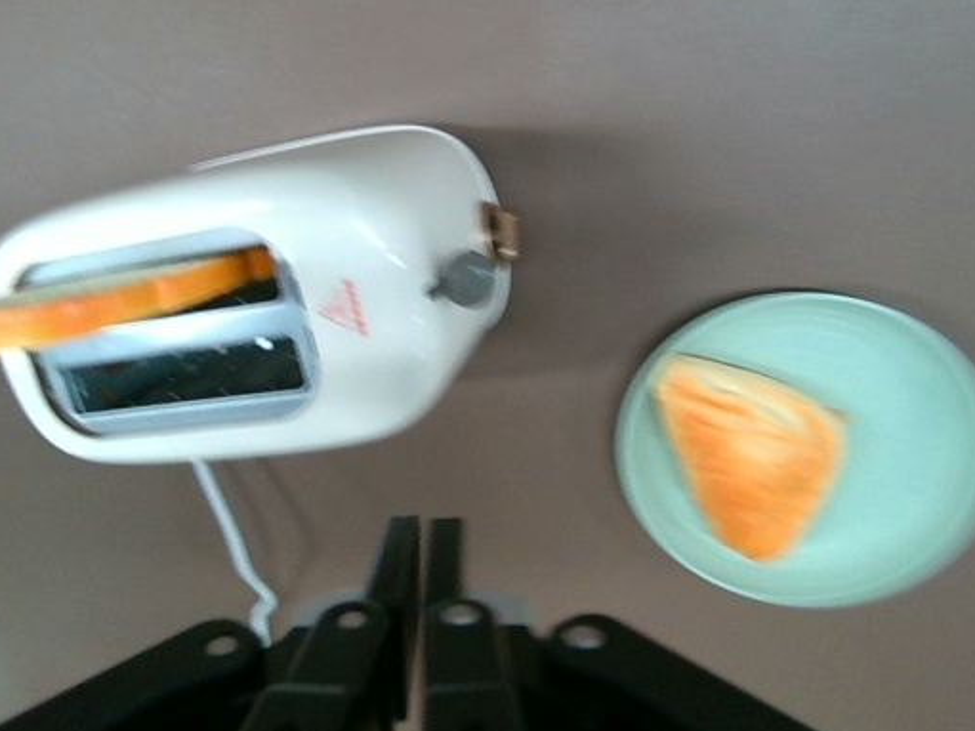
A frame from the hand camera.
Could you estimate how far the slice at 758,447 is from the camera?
Roughly 399 millimetres from the viewpoint.
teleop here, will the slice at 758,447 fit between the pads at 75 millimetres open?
No
